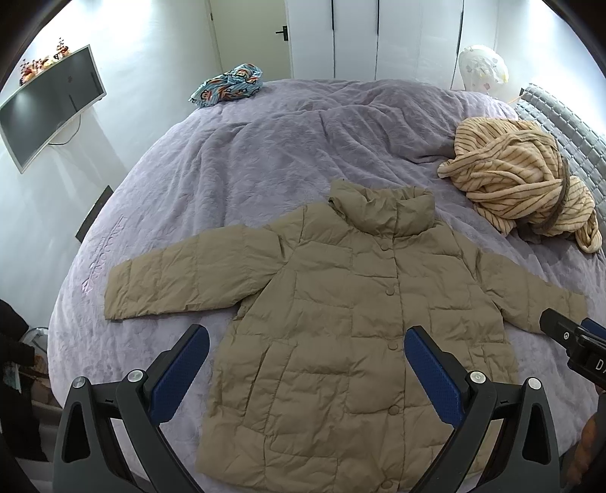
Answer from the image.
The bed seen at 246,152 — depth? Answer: Depth: 25.6 inches.
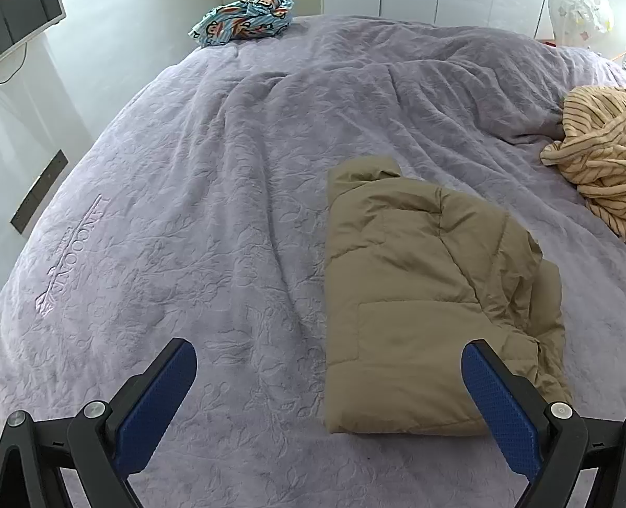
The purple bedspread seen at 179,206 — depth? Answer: Depth: 20.6 inches.
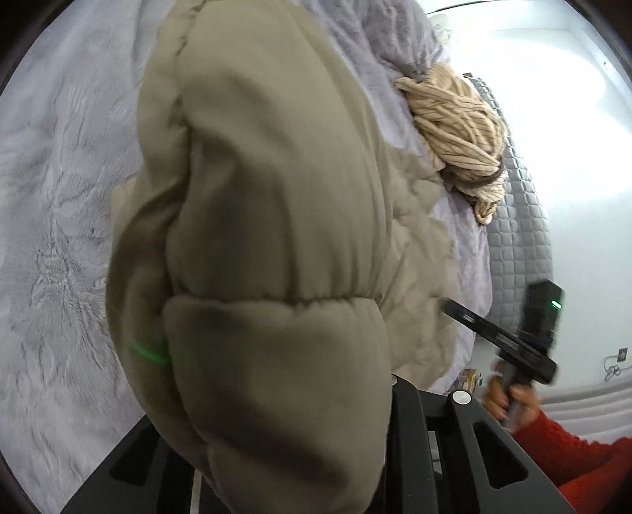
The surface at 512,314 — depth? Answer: Depth: 37.4 inches.
